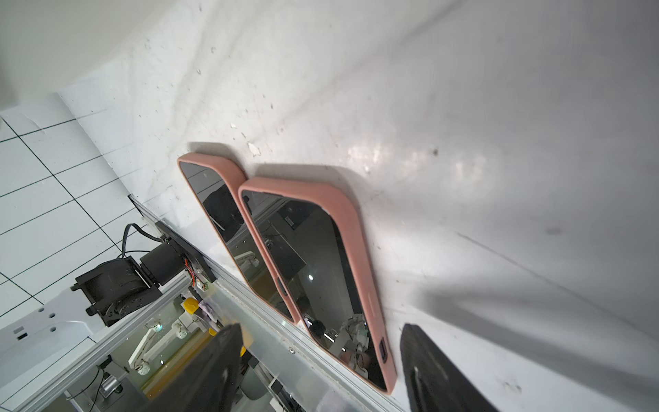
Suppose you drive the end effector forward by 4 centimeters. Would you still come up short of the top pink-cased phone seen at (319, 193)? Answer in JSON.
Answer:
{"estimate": false}
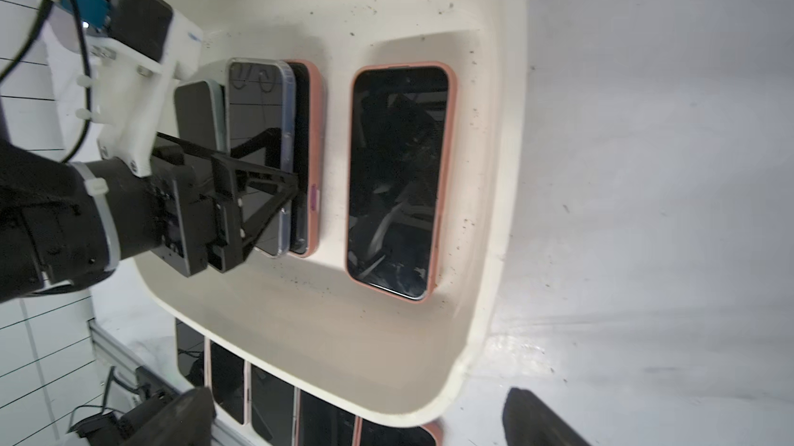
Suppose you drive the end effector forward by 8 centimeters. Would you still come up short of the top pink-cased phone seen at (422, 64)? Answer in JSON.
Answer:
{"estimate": true}
